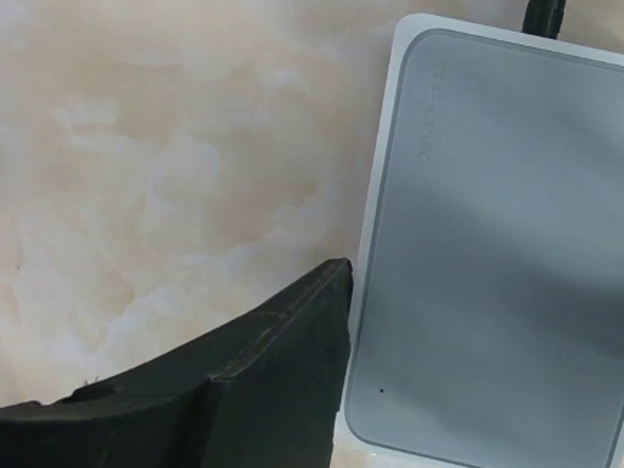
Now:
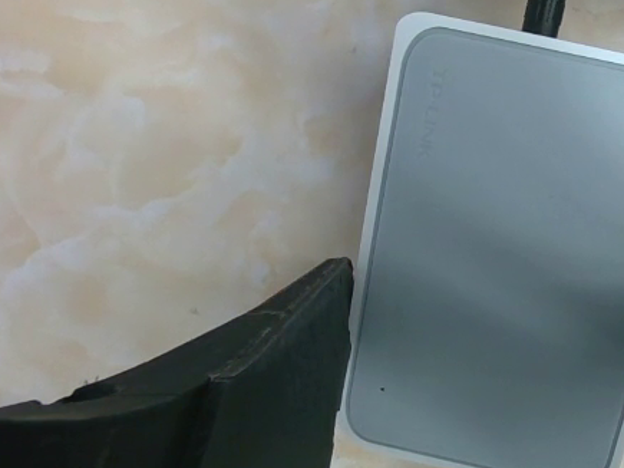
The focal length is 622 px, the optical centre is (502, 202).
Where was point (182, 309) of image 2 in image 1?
hidden
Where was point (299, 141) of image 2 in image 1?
hidden
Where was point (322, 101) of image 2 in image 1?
hidden
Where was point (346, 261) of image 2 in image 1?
on the gripper
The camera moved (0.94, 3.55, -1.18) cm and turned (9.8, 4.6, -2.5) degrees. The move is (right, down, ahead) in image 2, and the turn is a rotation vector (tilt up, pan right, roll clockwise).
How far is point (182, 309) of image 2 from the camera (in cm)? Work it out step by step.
Same point in image 1: hidden, so can't triangulate
Depth by eye ~ 16.5 cm
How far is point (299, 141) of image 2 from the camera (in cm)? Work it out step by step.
Same point in image 1: hidden, so can't triangulate
Depth by eye ~ 16.7 cm
